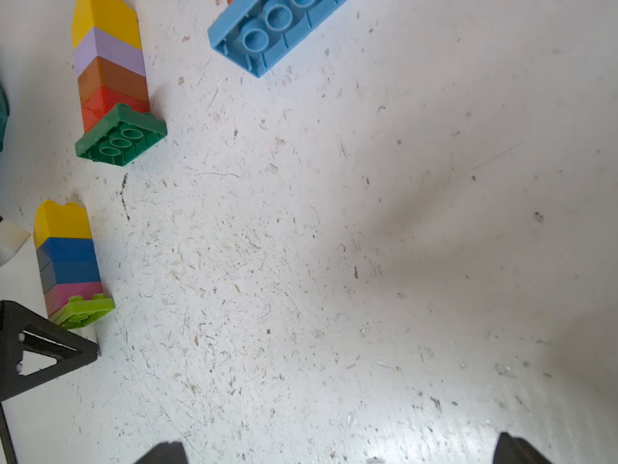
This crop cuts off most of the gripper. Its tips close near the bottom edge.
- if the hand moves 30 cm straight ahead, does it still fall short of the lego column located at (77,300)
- no
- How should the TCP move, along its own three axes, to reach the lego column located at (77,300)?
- It's 214 mm to the left, 44 mm down and 164 mm forward.
